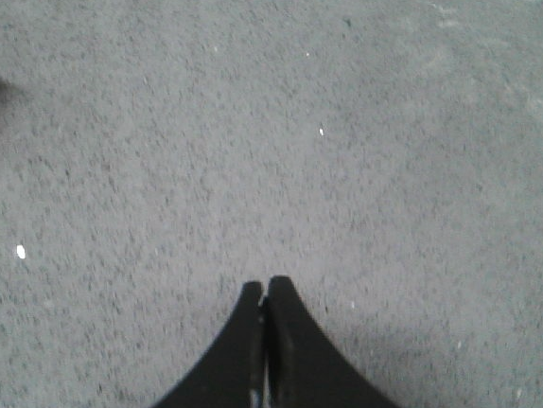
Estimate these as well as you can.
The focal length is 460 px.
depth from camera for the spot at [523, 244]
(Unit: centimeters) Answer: about 37.8 cm
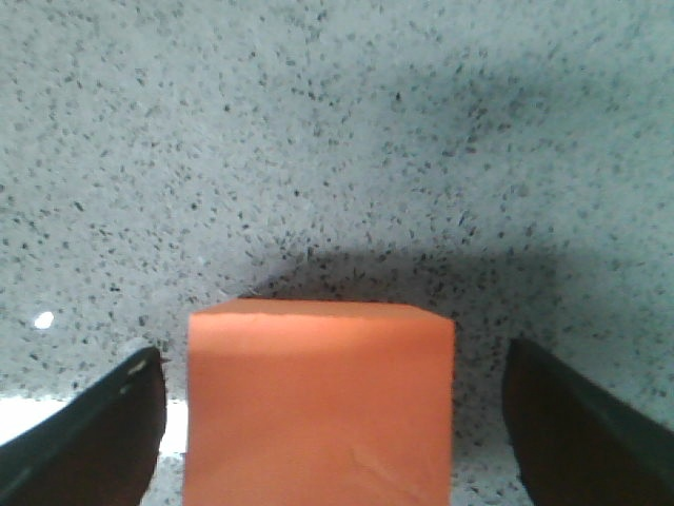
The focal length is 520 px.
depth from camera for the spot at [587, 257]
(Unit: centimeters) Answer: about 18.3 cm
